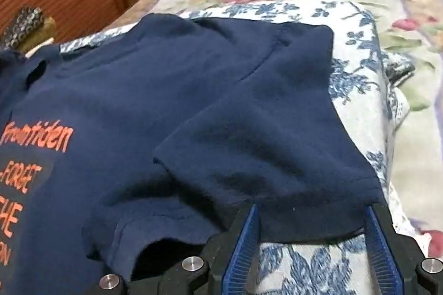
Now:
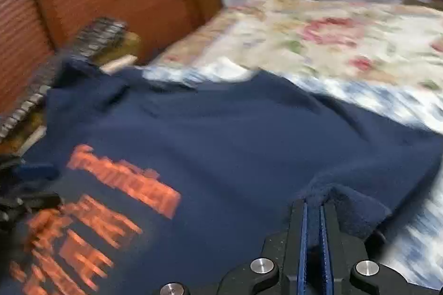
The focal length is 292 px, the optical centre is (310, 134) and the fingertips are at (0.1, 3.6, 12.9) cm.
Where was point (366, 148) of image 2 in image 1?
[235, 50]
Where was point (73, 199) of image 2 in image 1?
[2, 169]
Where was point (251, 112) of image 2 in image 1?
[140, 48]
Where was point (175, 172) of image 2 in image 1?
[75, 114]
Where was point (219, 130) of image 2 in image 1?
[111, 70]
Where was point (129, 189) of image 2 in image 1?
[39, 141]
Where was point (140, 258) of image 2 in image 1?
[40, 192]
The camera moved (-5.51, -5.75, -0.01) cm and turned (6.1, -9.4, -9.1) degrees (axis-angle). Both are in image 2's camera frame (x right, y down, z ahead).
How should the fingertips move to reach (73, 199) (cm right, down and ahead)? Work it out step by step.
In image 1: (2, 169)
Lens distortion: too large to triangulate
Estimated depth ≈ 20.9 cm
Right of the camera ≈ -23.1 cm
Down from the camera ≈ 6.4 cm
From the fingertips = (right, down, depth) − fingertips = (-23.1, 6.4, 20.9) − (0.1, 3.6, 12.9) = (-23.2, 2.8, 8.0) cm
Would the fingertips close on that exact spot? no
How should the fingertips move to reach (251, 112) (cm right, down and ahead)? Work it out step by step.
In image 1: (140, 48)
Lens distortion: too large to triangulate
Estimated depth ≈ 27.5 cm
Right of the camera = (x − centre x) × depth ÷ focal length = (251 − 310) × 27.5 ÷ 292 = -5.6 cm
Down from the camera = (y − centre y) × depth ÷ focal length = (112 − 134) × 27.5 ÷ 292 = -2.1 cm
From the fingertips = (right, down, depth) − fingertips = (-5.6, -2.1, 27.5) − (0.1, 3.6, 12.9) = (-5.7, -5.7, 14.6) cm
Would the fingertips close on that exact spot? no
